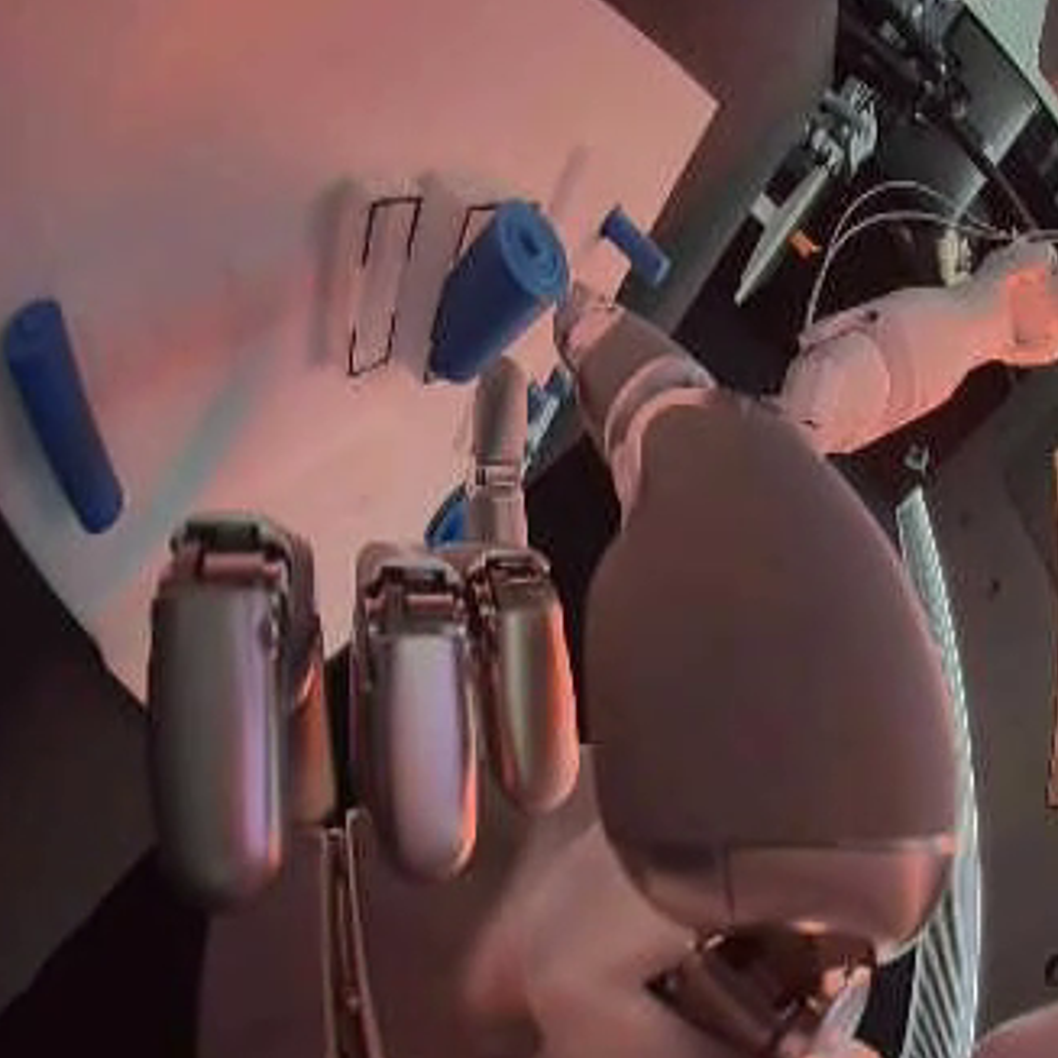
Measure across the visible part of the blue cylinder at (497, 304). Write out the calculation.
True size ≈ 2.9 cm
Edges: (458, 265), (522, 329)
Size in pixels = √((522 - 458)² + (329 - 265)²) = 91 px
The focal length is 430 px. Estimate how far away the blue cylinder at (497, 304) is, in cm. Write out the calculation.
Distance from the camera = focal length · true size / size in pixels = 430 · 2.9 / 91 = 13.7 cm
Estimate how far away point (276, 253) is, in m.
0.10
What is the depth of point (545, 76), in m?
0.13
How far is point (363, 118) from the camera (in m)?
0.09
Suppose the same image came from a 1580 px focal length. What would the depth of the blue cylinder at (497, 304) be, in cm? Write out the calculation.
Distance from the camera = focal length · true size / size in pixels = 1580 · 2.9 / 91 = 50.4 cm
